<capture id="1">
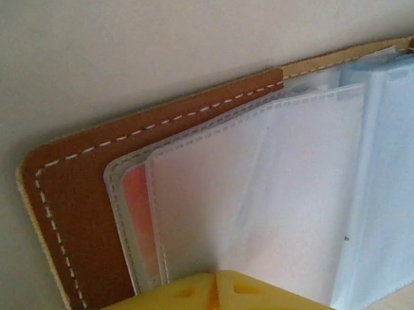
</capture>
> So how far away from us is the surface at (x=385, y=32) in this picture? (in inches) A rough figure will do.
Its depth is about 4 inches.
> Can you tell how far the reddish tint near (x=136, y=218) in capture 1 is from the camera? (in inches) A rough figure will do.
It's about 3 inches away.
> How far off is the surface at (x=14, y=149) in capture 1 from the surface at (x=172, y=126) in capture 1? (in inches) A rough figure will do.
It's about 1 inch.
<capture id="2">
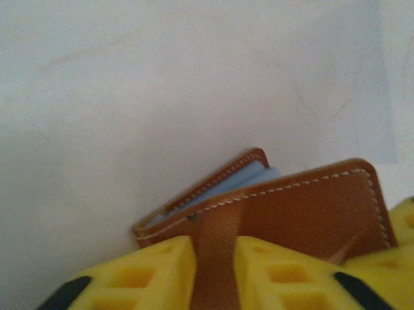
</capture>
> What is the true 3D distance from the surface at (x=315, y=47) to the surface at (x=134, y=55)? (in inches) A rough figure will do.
Estimated: 5 inches.
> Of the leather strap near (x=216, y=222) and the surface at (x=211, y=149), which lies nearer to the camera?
The closer one is the leather strap near (x=216, y=222).
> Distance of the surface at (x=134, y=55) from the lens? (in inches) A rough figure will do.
Close to 4 inches.
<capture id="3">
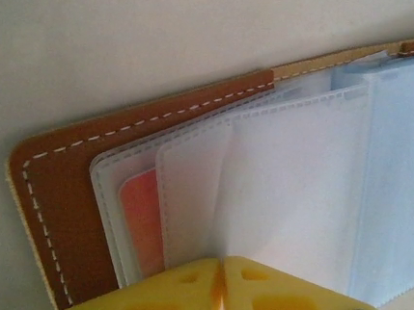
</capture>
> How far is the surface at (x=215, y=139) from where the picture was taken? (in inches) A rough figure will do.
Looks like 3 inches.
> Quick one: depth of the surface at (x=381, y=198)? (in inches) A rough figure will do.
Maybe 5 inches.
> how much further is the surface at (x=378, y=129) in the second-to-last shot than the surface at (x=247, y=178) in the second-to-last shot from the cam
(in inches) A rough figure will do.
My estimate is 5 inches.
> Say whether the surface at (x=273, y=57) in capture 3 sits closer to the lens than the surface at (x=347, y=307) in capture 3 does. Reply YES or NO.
NO
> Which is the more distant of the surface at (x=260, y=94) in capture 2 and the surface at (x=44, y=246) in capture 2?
The surface at (x=260, y=94) in capture 2 is further.
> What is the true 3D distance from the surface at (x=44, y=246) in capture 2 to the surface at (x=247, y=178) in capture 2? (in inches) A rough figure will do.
The distance is about 3 inches.
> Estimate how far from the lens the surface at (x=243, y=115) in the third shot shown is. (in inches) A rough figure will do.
3 inches or so.
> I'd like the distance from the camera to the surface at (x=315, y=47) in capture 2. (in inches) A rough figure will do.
7 inches from the camera.
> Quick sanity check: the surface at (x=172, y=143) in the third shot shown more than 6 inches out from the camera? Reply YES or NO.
NO
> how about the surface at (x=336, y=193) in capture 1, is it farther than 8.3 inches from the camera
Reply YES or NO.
NO
